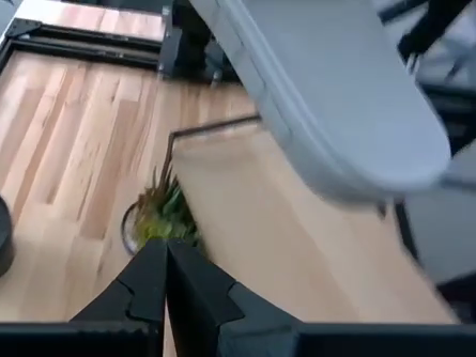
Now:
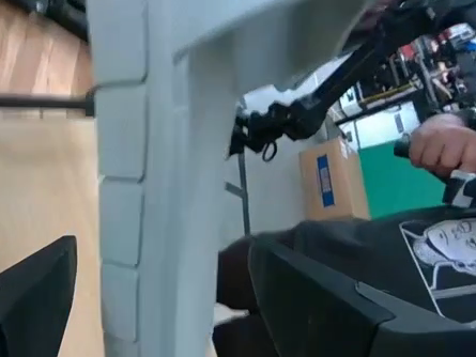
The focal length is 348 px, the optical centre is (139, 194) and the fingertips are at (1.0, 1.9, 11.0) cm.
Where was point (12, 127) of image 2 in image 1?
[211, 148]
